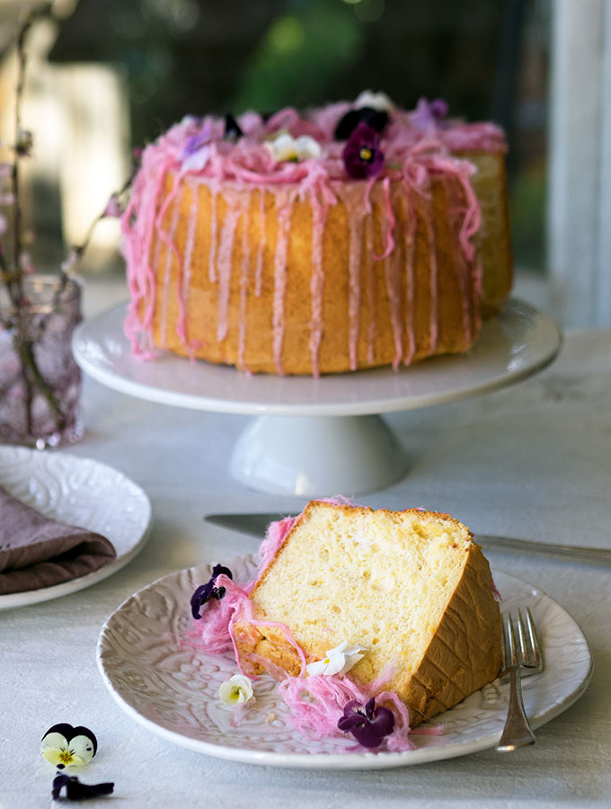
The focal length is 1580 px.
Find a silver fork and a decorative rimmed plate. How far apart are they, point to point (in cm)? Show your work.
Silver fork: pixel (516, 670), depth ≈ 67.9 cm
Decorative rimmed plate: pixel (267, 726), depth ≈ 67.0 cm
Difference in the image plane ≈ 10.9 cm
Depth difference = 67.9 - 67.0 = 0.9 cm
Straight-line distance = √(difference in the image plane² + depth difference²) = √(10.9² + 0.9²) = 10.9 cm
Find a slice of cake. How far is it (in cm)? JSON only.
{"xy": [378, 605], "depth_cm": 70.3}
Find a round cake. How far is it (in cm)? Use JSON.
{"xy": [318, 238], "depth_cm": 89.7}
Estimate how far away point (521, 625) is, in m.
0.725
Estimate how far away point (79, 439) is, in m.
1.070
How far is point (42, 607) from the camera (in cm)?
80.3
